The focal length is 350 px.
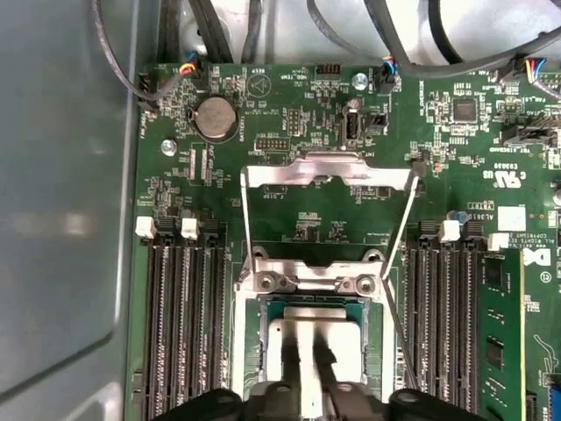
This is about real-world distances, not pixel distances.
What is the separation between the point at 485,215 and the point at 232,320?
0.132 m

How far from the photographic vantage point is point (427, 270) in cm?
16.3

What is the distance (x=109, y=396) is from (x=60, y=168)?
10.7 cm

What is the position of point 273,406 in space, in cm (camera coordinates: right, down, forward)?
(-0.2, 5.2, 9.3)

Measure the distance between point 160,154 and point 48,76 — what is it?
65mm

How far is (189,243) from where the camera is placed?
163 millimetres

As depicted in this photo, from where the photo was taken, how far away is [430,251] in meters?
0.160

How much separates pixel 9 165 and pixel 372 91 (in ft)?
0.499

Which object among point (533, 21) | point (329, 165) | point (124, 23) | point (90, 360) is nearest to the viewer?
point (329, 165)

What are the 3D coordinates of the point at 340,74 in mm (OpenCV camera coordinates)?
(30, -70, 171)

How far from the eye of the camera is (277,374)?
0.156 m

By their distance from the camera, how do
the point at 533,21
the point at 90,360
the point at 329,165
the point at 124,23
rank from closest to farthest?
the point at 329,165 < the point at 90,360 < the point at 124,23 < the point at 533,21

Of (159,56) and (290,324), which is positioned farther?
(159,56)

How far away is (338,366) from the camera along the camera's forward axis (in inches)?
6.15

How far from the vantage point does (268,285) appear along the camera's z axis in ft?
0.534

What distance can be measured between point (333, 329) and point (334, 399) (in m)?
0.058

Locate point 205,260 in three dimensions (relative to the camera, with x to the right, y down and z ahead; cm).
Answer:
(-3.6, 2.1, 16.6)

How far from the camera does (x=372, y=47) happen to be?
18.8 cm

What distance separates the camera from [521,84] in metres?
0.170

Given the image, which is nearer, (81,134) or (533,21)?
(81,134)

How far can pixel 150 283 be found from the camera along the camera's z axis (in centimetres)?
16.6

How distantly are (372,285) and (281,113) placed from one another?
0.309ft
